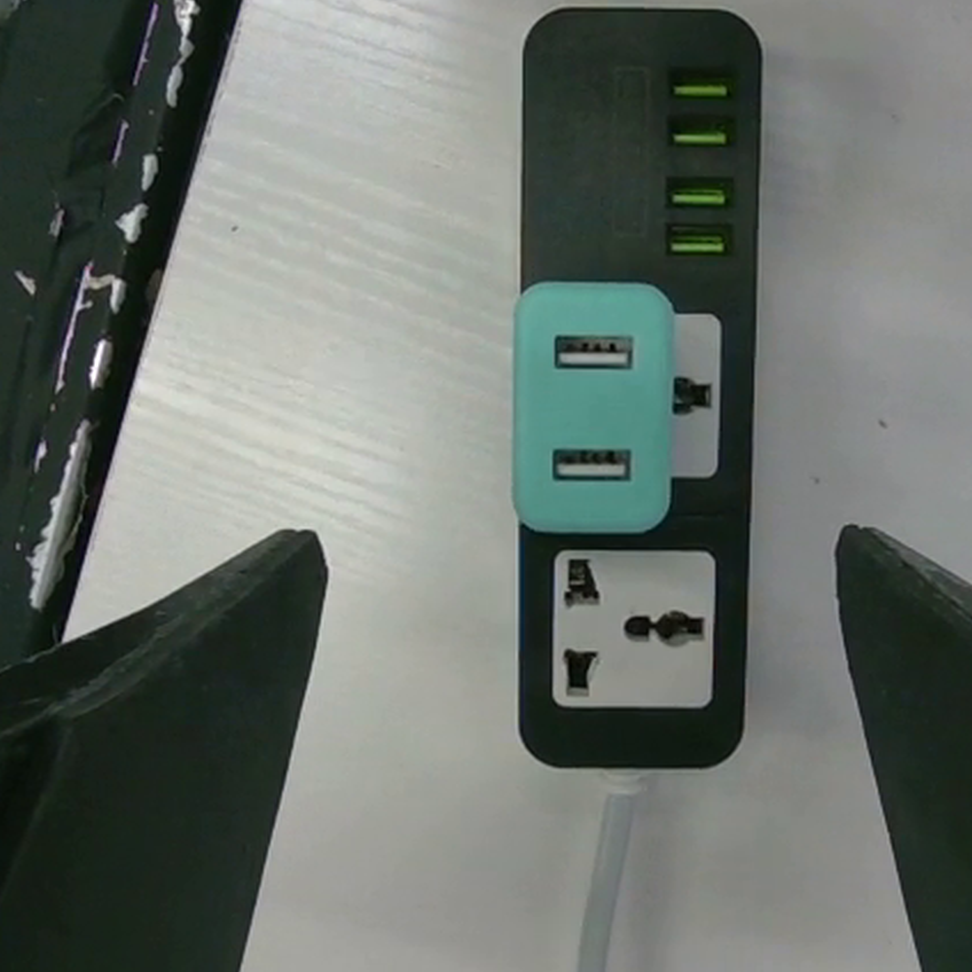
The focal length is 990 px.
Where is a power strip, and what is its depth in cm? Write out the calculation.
Pixel: (640, 76)
Opposite edges: (626, 769), (642, 10)
Size in pixels = √((642 - 626)² + (769 - 10)²) = 759 px
Actual size ≈ 15.7 cm
Depth = focal length × actual size / size in pixels = 990 × 15.7 / 759 = 20.5 cm
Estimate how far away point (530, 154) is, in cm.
19.9
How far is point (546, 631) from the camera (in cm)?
20.8
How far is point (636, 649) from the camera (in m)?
0.209
